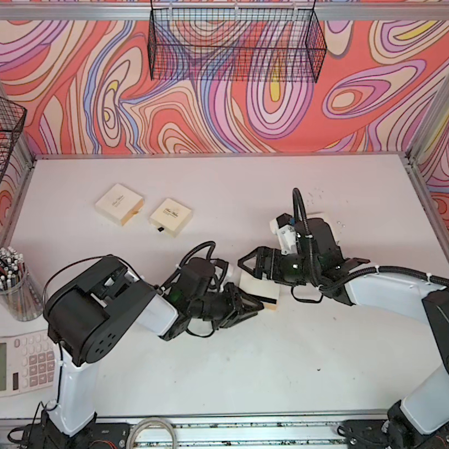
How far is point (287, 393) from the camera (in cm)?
81.9
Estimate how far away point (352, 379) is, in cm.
82.3
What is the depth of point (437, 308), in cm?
48.0
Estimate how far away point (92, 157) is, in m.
1.265
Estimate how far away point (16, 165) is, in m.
1.208
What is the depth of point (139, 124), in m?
1.175
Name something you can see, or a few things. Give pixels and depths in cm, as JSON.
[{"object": "small cream jewelry box", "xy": [170, 216], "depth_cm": 104.3}, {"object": "cream jewelry box", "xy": [120, 203], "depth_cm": 106.5}, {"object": "coiled clear cable", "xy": [170, 431], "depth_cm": 74.6}]
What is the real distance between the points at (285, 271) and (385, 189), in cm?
51.3
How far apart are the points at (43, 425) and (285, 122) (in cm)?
92.9
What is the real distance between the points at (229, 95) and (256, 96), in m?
0.075
